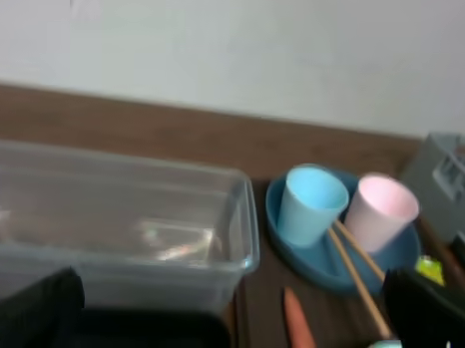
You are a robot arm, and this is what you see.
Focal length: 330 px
Does the pink cup located at (379,221) lie on the left-hand or right-hand side of the gripper?
A. right B. left
A. right
How far is it, along the gripper's heading, from the fingertips to the pink cup located at (379,221)?
A. 25 cm B. 38 cm
A. 25 cm
how much further does the gripper need to advance to be level with the small yellow-green printed snack wrapper located at (432,263)
A. 39 cm B. 26 cm
B. 26 cm
